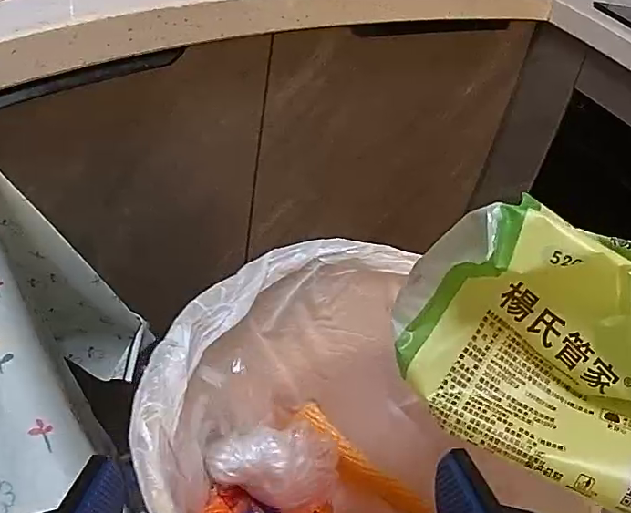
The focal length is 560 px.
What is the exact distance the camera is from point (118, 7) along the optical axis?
40.8cm

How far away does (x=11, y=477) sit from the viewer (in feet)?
0.626

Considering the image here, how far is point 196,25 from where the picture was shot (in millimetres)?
449

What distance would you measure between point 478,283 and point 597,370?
5.1cm

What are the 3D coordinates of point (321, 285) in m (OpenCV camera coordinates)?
(0.004, 0.019, 0.363)

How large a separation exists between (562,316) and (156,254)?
522 mm

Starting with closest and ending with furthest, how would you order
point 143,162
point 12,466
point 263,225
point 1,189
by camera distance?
point 12,466 < point 1,189 < point 143,162 < point 263,225

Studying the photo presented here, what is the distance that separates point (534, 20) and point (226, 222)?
578 millimetres

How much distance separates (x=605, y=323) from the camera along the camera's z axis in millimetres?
163

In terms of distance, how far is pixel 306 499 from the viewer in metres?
0.373

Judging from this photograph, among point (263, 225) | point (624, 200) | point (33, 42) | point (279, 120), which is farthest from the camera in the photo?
point (624, 200)

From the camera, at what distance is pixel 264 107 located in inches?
23.01

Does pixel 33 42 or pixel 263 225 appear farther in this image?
pixel 263 225

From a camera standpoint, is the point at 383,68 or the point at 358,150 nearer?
the point at 383,68

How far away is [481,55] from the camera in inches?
30.06

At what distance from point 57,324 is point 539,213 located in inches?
19.70

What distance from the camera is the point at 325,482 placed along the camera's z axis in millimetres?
386

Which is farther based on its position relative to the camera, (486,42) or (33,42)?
(486,42)

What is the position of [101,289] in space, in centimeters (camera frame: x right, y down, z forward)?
(-21.0, 3.0, 52.5)

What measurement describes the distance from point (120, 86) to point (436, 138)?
51.8 centimetres

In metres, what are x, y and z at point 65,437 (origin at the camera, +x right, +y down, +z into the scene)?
(-0.106, 0.076, 0.212)

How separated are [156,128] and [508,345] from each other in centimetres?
42.3

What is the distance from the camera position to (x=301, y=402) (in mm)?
424
